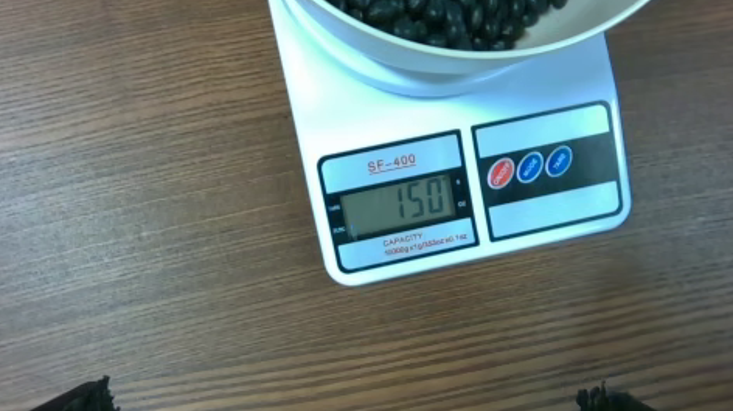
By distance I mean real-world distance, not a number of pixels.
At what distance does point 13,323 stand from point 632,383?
0.313 m

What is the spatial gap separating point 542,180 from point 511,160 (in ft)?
0.060

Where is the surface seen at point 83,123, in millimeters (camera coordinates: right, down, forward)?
(-139, -40, 247)

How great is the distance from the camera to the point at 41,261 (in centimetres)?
24.1

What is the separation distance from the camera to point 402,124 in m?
0.234

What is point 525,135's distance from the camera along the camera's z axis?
0.239 m

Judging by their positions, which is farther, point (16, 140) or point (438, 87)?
point (16, 140)

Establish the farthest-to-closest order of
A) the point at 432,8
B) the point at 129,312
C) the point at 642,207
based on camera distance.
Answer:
1. the point at 642,207
2. the point at 129,312
3. the point at 432,8

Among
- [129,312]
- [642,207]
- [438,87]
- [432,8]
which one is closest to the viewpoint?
[432,8]

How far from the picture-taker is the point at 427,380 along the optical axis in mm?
250

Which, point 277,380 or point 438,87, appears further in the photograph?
point 277,380

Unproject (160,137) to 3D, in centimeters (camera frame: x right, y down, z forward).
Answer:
(-10.1, -3.3, 24.9)

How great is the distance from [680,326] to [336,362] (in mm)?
181

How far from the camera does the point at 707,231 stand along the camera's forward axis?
26.5 cm

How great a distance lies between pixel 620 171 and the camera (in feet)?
0.804

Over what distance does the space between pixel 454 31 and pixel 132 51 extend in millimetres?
158

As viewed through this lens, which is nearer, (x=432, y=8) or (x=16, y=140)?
(x=432, y=8)

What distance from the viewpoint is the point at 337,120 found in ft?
0.764

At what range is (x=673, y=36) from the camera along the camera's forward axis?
10.62 inches

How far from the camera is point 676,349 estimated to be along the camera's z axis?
260 millimetres

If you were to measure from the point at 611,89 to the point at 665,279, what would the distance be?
0.104 meters

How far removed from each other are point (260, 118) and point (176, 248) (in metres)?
0.076

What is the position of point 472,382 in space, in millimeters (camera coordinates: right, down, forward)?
(54, 90, 252)
